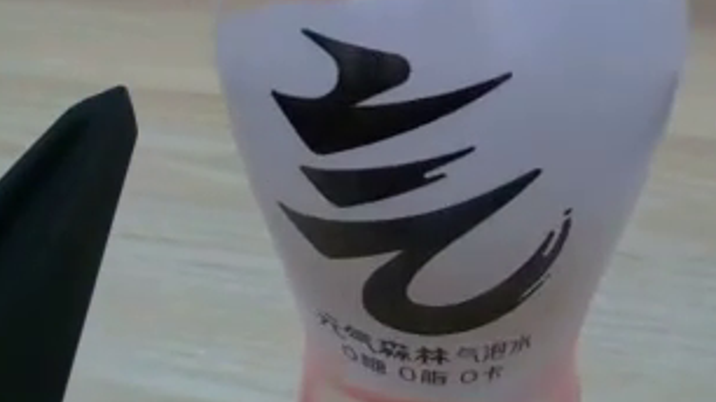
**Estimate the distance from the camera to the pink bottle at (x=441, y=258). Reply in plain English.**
The depth is 9.8 cm.

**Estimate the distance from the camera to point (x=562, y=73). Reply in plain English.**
The depth is 7.8 cm.

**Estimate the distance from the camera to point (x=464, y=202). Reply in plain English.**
The depth is 9.0 cm.

